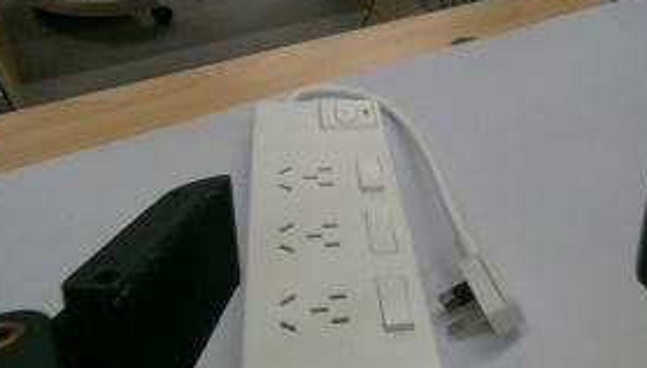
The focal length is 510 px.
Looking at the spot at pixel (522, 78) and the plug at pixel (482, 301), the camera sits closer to the plug at pixel (482, 301).
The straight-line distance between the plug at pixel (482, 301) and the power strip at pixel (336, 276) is 7.1cm.
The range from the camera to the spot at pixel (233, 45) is 171.8cm.
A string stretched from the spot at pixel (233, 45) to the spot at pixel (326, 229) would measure 155.5cm.
